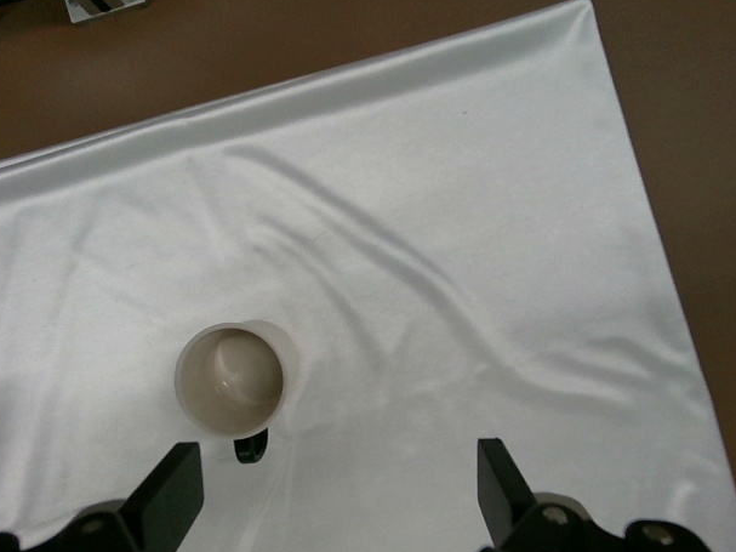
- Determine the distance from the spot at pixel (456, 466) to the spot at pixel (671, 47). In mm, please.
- Roughly 469 millimetres in a straight line.
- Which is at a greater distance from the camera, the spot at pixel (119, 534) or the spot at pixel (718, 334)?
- The more distant is the spot at pixel (718, 334).
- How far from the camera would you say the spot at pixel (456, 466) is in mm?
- Depth: 459 millimetres.
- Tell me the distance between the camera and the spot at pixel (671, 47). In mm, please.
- About 462 millimetres from the camera.
